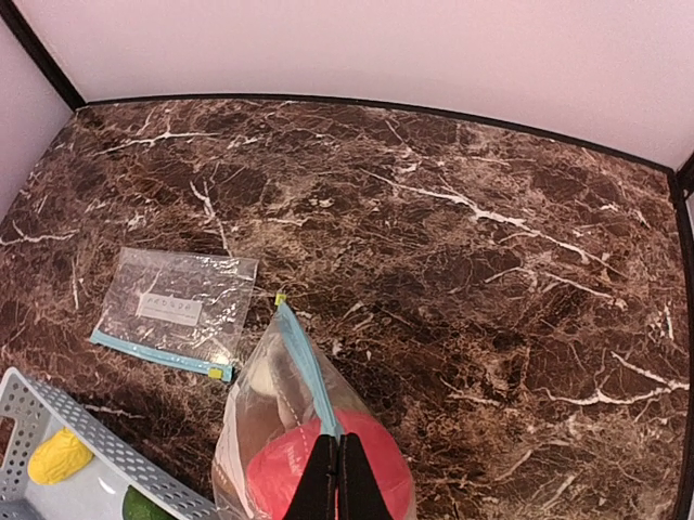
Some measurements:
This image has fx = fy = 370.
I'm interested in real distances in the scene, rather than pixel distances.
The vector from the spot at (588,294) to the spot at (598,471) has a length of 18.0 cm.
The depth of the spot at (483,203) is 38.7 cm.
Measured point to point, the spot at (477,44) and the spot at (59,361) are 65.3 cm apart.
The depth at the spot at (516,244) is 36.0 cm.
